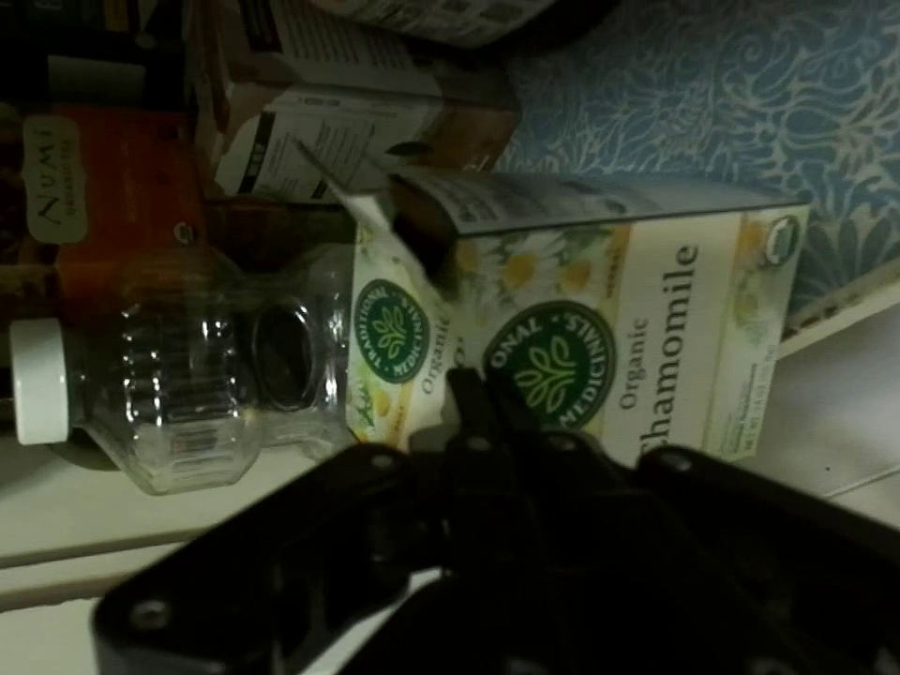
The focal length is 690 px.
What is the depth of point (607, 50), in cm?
25.7
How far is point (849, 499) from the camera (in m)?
0.275
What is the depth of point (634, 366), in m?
0.182
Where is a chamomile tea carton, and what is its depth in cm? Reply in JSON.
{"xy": [683, 328], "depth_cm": 18.4}
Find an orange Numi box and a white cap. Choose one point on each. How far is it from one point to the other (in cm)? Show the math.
Orange Numi box: pixel (25, 202), depth ~ 28.1 cm
White cap: pixel (40, 381), depth ~ 20.7 cm
Difference in the image plane ~ 7.9 cm
Depth difference = 28.1 - 20.7 = 7.4 cm
Total distance = sqrt(difference in the image plane**2 + depth difference**2) = sqrt(7.9**2 + 7.4**2) = 10.8 cm
